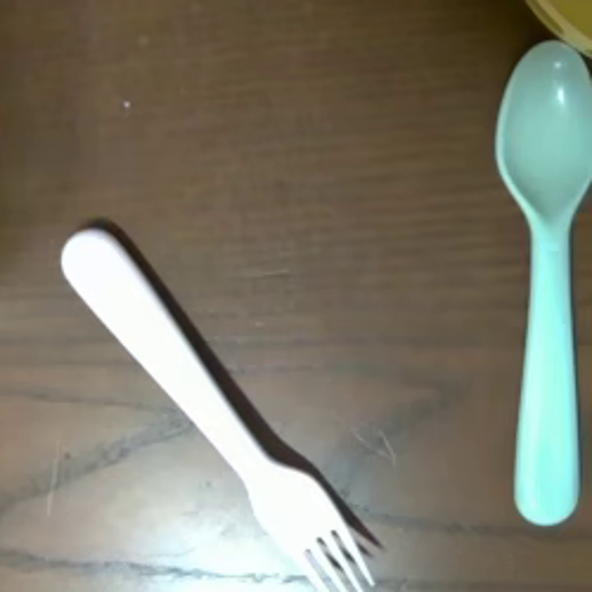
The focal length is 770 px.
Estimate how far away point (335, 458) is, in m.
0.278
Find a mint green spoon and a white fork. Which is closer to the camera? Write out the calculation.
Mint green spoon: at (550, 114), depth ≈ 24.5 cm
White fork: at (297, 512), depth ≈ 27.9 cm
Compare the depths: 24.5 < 27.9
Closer: mint green spoon
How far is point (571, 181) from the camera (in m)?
0.249
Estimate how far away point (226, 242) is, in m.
0.267
